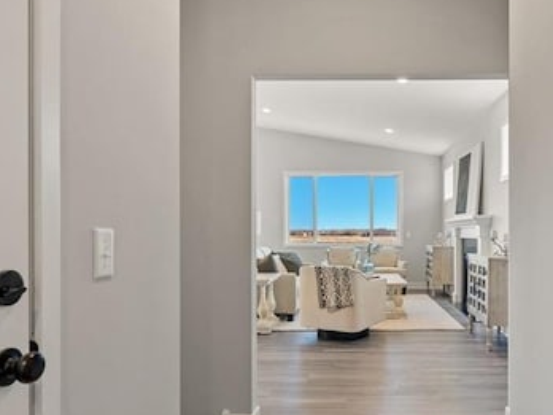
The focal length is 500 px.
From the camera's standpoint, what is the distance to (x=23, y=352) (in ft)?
3.43

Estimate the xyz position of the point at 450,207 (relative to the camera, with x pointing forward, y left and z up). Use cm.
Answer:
(911, -329, 1)

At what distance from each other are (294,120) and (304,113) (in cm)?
73

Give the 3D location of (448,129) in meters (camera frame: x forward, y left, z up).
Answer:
(7.89, -2.80, 1.26)

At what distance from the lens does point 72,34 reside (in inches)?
48.8

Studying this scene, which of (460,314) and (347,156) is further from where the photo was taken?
(347,156)

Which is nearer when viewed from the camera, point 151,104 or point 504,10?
point 151,104

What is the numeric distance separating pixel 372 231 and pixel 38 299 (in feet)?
31.9

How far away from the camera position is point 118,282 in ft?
4.59

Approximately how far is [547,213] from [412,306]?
6.45 m

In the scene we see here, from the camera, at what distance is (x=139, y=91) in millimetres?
1535

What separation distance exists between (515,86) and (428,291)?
8.16 meters

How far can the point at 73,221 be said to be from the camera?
1.23m

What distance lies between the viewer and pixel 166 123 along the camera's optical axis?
1.70 metres

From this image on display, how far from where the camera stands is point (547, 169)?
1.47 metres

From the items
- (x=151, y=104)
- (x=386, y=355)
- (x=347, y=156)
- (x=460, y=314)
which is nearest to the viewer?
(x=151, y=104)

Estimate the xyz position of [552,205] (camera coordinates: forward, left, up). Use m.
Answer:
(1.42, -0.84, 0.01)

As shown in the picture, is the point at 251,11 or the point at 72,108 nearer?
the point at 72,108

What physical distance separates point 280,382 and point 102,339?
282cm

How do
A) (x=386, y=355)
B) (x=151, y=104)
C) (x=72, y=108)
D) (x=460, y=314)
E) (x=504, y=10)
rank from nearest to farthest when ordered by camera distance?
1. (x=72, y=108)
2. (x=151, y=104)
3. (x=504, y=10)
4. (x=386, y=355)
5. (x=460, y=314)

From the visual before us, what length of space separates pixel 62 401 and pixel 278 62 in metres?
2.26

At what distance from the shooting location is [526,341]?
5.42 ft

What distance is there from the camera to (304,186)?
10802 mm
